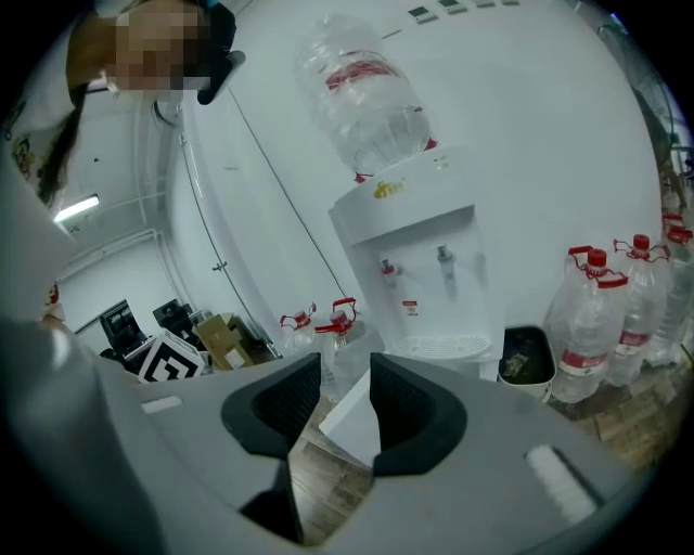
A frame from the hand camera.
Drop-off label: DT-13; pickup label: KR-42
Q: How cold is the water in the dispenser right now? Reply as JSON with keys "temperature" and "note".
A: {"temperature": null, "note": "can't tell water temperature from a photo"}
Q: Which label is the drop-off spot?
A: DT-13
Q: I need the actual distance from point x=369, y=250 to point x=461, y=182, not the on-screen one.
A: approx. 214 millimetres
Q: distance from camera to point x=317, y=237?
A: approx. 719 millimetres
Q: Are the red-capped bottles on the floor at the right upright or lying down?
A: They're standing upright.
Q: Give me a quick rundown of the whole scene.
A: A gripper with black jaws is facing a white water dispenser against a white wall. Large clear bottles with red caps stand on the floor on both sides of it, and there's a dark bin to its right. Cardboard boxes and a black-and-white marker pattern are visible in the background on the left, and part of a person with a blurred face is at the top left.
Q: How much distance lies between the point at x=352, y=424 and point x=318, y=235, point to point?
A: approx. 684 millimetres
Q: farther from camera: point x=318, y=235 or the point at x=352, y=424?
A: point x=318, y=235
